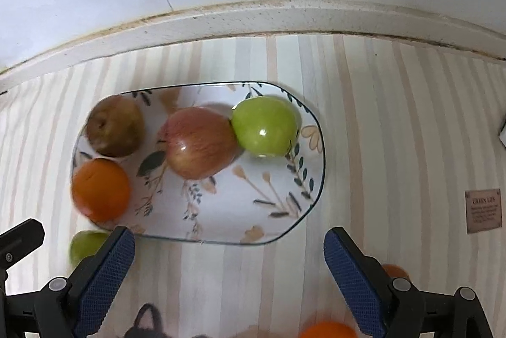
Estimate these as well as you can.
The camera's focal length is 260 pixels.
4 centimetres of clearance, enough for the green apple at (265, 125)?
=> No
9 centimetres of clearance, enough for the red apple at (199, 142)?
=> Yes
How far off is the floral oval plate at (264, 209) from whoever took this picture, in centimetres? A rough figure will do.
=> 24 centimetres
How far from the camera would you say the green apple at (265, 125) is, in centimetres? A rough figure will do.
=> 21 centimetres
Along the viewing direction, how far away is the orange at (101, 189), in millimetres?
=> 226 millimetres
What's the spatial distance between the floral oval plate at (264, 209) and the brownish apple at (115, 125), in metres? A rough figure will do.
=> 0.16 metres
